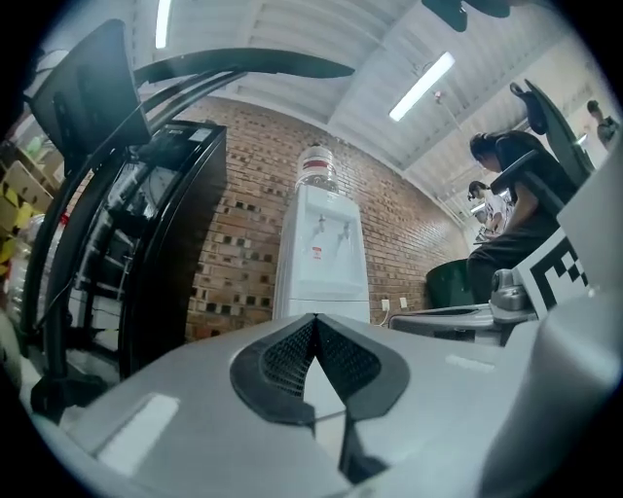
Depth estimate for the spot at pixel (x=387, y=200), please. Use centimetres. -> 165 centimetres
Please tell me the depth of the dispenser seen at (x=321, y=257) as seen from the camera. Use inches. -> 20 inches
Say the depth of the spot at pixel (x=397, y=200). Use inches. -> 71 inches
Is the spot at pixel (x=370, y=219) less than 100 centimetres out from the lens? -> No
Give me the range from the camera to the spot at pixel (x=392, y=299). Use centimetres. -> 111 centimetres
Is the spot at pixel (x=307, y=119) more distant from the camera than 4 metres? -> No
